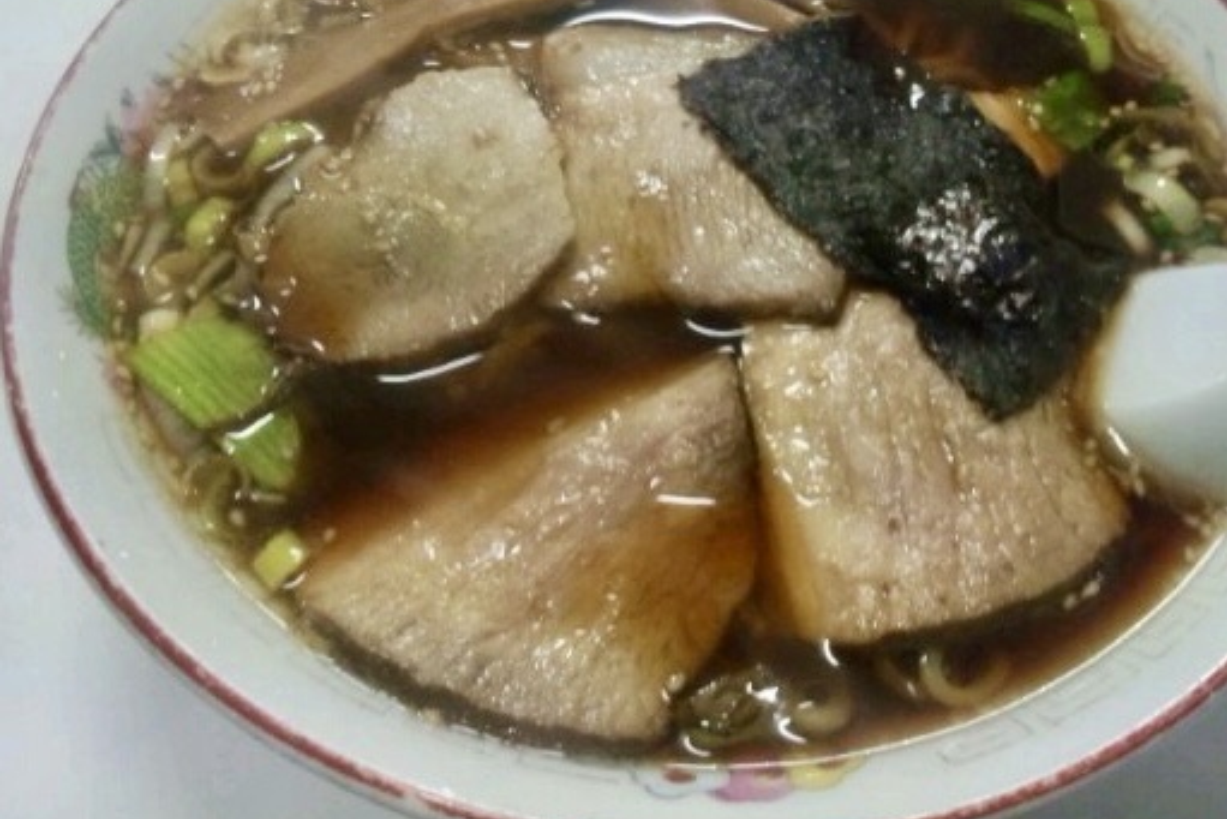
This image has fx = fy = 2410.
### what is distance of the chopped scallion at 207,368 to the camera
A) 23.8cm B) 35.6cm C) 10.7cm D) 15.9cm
B) 35.6cm

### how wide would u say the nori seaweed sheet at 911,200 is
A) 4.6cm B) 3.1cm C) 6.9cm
B) 3.1cm

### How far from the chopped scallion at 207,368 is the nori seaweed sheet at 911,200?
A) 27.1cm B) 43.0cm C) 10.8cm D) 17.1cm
C) 10.8cm

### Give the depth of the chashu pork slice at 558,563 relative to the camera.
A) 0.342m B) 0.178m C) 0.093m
A) 0.342m

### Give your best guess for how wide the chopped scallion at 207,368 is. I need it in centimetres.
1.7cm

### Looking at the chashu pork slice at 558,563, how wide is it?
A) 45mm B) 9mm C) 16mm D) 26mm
A) 45mm

